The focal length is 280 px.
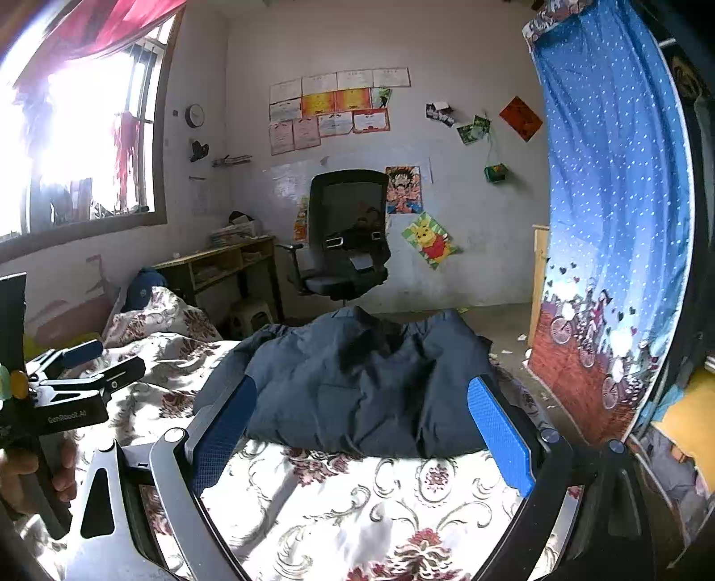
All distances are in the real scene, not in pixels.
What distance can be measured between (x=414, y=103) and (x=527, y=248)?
148.1cm

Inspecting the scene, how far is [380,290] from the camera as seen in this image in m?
2.18

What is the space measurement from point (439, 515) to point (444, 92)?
2.45m

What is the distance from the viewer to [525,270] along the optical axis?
201.1 centimetres

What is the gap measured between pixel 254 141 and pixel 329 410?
7.487 ft

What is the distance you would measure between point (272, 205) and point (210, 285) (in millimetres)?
1073

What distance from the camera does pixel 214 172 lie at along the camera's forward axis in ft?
5.86

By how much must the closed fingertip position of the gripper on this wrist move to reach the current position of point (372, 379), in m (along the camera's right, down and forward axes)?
(0.018, 0.078, 0.269)

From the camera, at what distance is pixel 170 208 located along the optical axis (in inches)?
52.61

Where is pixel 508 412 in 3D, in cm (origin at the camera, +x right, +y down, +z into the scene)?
(5.3, 3.9, 8.2)

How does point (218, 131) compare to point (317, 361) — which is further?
point (218, 131)

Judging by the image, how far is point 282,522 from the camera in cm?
27.7

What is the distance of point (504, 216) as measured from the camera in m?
1.90

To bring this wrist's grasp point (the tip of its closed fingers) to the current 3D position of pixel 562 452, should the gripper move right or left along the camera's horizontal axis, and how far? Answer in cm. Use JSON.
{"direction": "right", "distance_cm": 6.0}

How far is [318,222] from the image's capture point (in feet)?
3.87

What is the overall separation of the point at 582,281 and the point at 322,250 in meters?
1.08

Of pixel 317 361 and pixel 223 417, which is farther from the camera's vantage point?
pixel 317 361

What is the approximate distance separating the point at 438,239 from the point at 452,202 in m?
0.31

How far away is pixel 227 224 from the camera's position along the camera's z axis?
2.00 m

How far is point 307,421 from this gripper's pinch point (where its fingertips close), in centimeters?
27.9

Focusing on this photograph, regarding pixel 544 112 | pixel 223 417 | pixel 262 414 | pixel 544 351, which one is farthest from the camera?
pixel 544 112

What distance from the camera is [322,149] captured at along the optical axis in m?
1.89

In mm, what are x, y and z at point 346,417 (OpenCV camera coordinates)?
(-19, 159, 354)

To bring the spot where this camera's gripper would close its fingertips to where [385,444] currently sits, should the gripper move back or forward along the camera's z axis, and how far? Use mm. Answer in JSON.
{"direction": "forward", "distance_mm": 204}

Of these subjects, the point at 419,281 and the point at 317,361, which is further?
the point at 419,281

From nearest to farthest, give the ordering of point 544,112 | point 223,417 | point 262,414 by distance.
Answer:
point 223,417
point 262,414
point 544,112

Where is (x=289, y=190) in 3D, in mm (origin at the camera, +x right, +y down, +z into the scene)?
(-552, -883, 2001)
